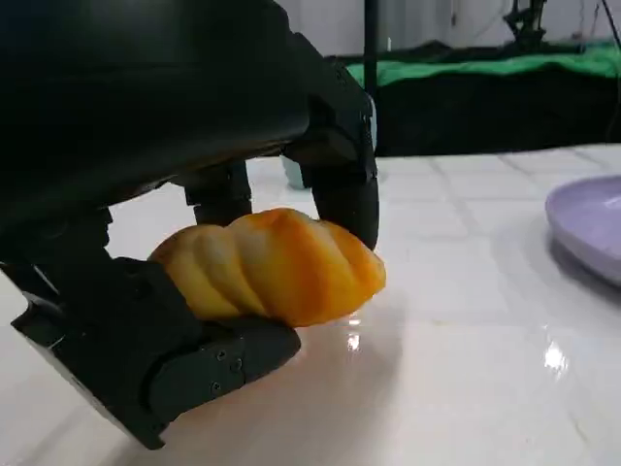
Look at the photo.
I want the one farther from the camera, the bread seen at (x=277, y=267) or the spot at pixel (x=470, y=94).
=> spot at pixel (x=470, y=94)
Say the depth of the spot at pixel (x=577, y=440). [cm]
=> 13.1
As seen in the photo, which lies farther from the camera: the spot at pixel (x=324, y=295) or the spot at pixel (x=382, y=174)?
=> spot at pixel (x=382, y=174)
